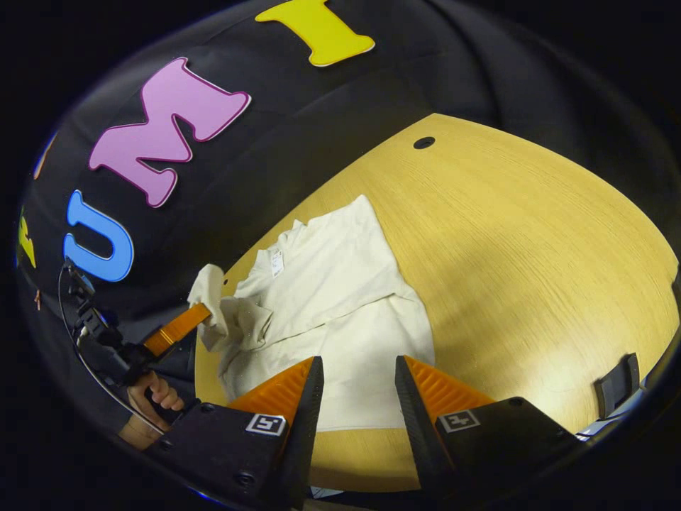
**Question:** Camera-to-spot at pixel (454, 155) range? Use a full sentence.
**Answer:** The depth of the spot at pixel (454, 155) is 0.361 meters.

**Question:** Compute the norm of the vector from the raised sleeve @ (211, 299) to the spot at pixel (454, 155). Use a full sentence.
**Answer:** As the crow flies, the raised sleeve @ (211, 299) to the spot at pixel (454, 155) is 0.511 meters.

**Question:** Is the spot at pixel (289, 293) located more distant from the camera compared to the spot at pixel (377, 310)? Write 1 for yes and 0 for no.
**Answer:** 1

